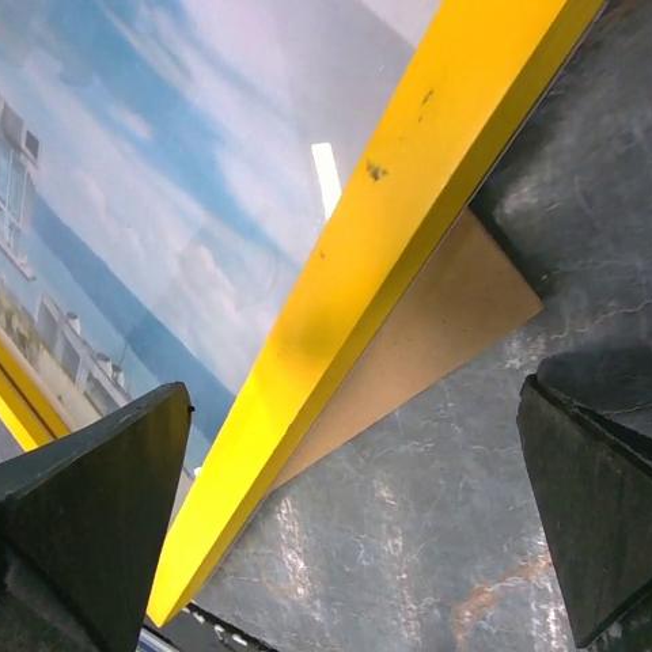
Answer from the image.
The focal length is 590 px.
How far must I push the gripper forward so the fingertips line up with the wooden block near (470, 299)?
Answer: 1.8 cm from the fingertips.
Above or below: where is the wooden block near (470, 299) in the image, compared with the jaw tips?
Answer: In the image, the wooden block near (470, 299) is above the jaw tips.
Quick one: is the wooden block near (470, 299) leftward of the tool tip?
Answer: nope
